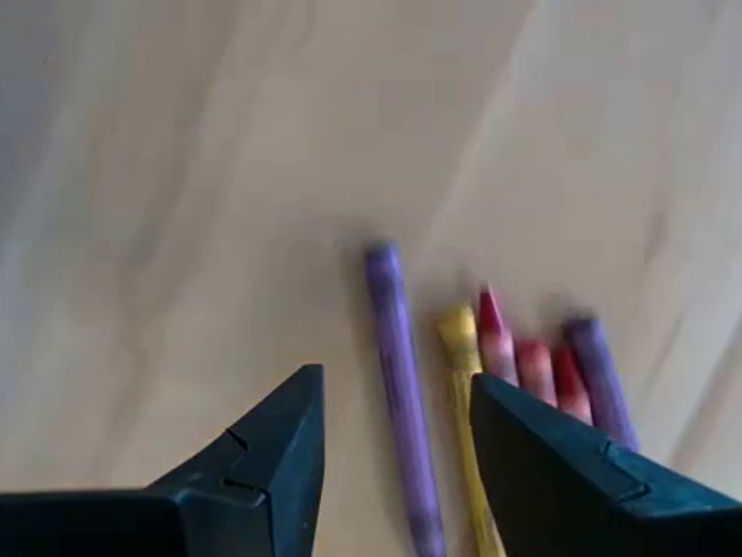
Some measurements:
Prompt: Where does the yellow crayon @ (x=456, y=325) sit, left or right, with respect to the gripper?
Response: Right.

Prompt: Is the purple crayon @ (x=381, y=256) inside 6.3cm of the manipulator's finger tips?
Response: Yes.

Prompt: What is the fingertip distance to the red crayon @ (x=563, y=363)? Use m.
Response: 0.050m.

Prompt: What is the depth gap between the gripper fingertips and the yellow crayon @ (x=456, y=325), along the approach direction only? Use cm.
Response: 2.6cm.

